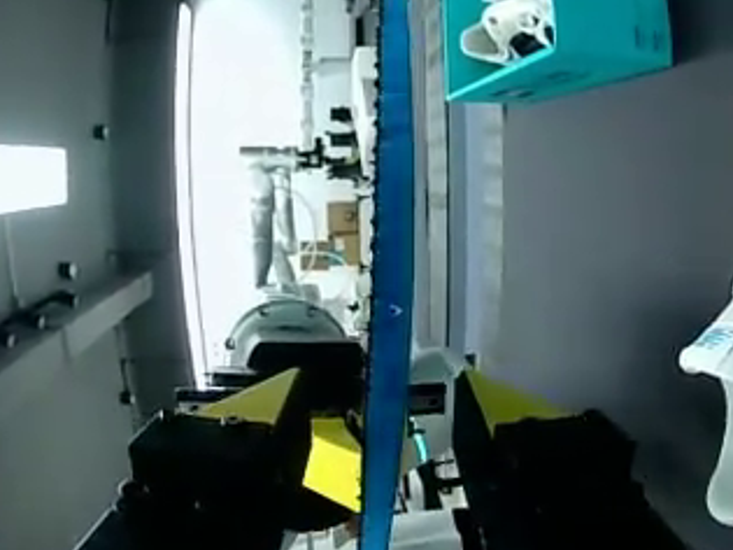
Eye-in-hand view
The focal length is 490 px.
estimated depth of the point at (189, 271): 4.88m
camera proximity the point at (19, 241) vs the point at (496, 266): The point at (496, 266)
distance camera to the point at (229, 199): 4.77m
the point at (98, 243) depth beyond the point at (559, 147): 3.78m
